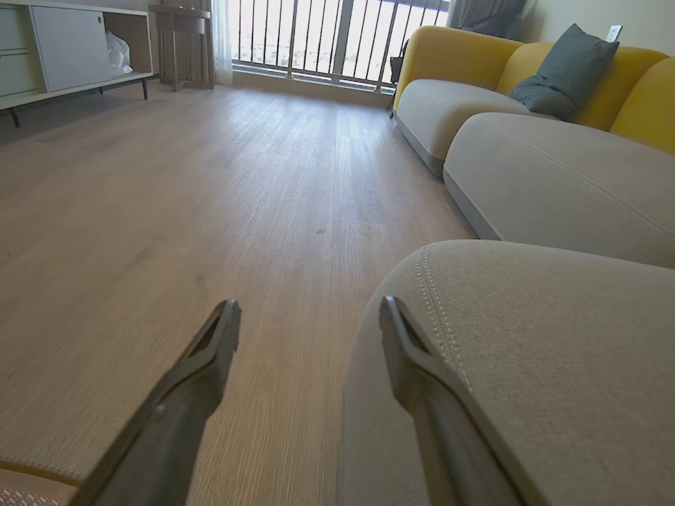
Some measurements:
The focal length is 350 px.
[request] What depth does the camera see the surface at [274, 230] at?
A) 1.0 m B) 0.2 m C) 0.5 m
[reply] A
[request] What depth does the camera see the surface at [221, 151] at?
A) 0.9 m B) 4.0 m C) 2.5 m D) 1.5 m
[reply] D
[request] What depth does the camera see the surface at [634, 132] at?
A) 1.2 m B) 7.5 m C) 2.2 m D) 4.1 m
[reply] A
